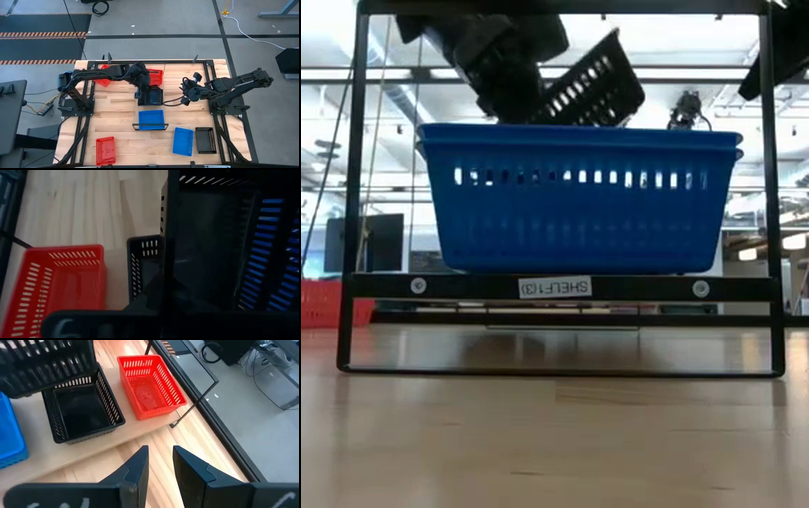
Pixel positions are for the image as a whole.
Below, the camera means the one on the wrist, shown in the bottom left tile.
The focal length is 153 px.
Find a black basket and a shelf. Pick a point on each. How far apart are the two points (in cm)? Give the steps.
Black basket: pixel (82, 410), depth ≈ 31.3 cm
Shelf: pixel (135, 432), depth ≈ 32.7 cm
Difference in the image plane ≈ 11.8 cm
Depth difference = 32.7 − 31.3 = 1.4 cm
Total distance = √(difference in the image plane² + depth difference²) = √(11.8² + 1.4²) = 11.9 cm
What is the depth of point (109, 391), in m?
0.290
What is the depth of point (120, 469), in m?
0.069
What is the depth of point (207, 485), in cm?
5.7
